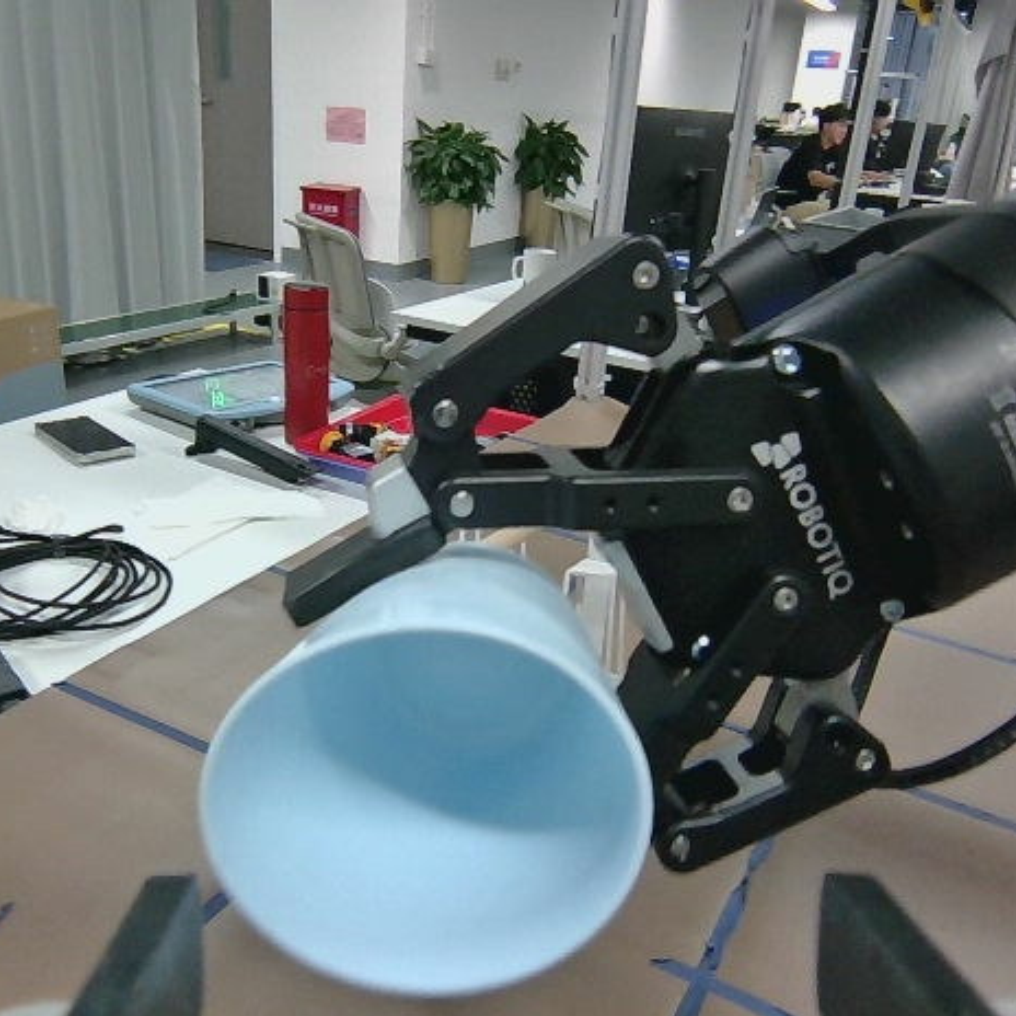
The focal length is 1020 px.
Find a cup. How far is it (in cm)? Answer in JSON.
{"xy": [425, 802], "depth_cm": 22.0}
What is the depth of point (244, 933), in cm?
53.1
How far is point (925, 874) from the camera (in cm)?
60.8
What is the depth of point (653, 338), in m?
0.223
